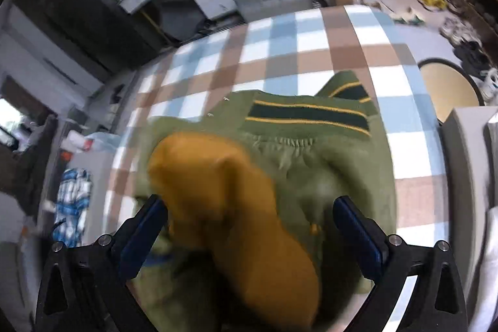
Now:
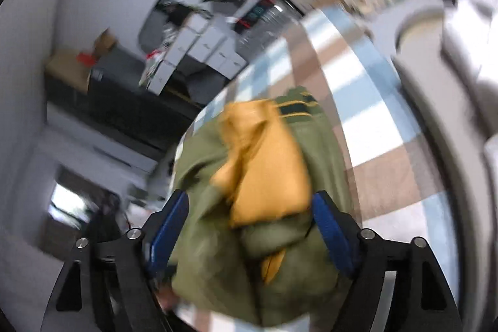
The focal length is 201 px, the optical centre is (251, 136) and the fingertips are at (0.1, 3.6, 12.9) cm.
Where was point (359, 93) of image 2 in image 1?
[403, 112]
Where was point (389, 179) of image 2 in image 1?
[415, 199]
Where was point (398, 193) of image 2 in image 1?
[420, 212]
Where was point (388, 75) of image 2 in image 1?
[431, 112]
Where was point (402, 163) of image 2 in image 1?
[427, 190]
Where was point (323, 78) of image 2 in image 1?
[369, 77]
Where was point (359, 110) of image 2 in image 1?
[401, 129]
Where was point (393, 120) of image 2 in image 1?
[428, 153]
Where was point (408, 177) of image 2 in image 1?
[429, 203]
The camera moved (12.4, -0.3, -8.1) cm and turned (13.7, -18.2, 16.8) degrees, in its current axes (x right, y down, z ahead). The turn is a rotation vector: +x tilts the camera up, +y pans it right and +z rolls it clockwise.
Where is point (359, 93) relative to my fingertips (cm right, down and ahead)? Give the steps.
In image 1: (403, 112)
Lens distortion: too large to triangulate
Estimated depth ~ 24.2 cm
Right of the camera ~ 14.8 cm
Down from the camera ~ -6.0 cm
Offset = (right, down, depth) - fingertips = (14.8, -6.0, 24.2) - (0.1, 3.6, 12.9) = (14.7, -9.6, 11.3) cm
Would closing now pinch that exact spot? no
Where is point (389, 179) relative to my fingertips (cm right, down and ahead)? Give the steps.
In image 1: (415, 199)
Lens distortion: too large to triangulate
Estimated depth ~ 16.8 cm
Right of the camera ~ 14.2 cm
Down from the camera ~ 4.4 cm
Offset = (right, down, depth) - fingertips = (14.2, 4.4, 16.8) - (0.1, 3.6, 12.9) = (14.1, 0.8, 3.9) cm
Would closing now pinch that exact spot? no
